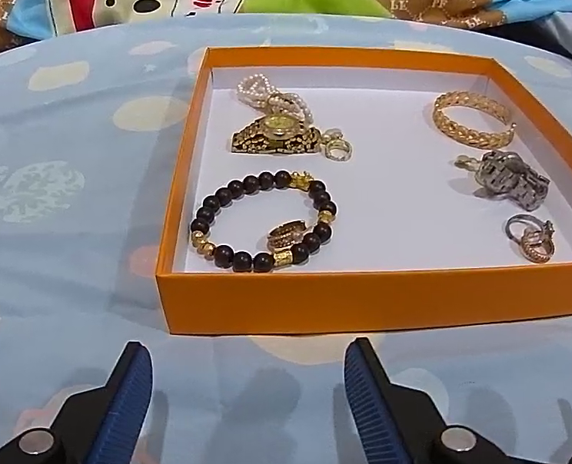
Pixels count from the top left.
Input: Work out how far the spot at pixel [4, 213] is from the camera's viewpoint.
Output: ~208 mm
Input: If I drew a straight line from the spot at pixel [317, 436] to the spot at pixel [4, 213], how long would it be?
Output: ~184 mm
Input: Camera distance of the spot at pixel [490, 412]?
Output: ~140 mm
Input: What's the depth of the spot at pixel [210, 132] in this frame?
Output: ~262 mm
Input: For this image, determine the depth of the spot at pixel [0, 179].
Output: ~228 mm
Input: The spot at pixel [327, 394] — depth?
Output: ~146 mm
